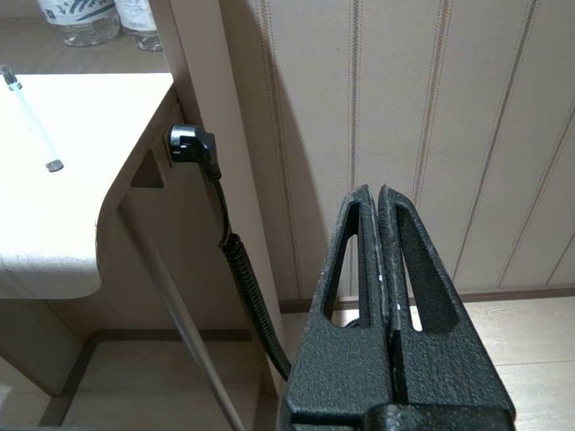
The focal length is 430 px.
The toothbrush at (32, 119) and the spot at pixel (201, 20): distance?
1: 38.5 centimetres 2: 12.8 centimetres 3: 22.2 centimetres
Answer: 3
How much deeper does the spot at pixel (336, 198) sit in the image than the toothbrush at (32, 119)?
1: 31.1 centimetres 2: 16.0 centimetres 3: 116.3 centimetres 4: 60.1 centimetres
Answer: 4
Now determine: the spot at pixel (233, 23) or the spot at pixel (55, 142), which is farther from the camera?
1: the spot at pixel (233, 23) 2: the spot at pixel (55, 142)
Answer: 1
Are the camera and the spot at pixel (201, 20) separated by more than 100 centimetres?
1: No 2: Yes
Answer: 1
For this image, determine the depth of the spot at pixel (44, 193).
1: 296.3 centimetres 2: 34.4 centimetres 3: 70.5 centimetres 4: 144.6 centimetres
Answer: 2
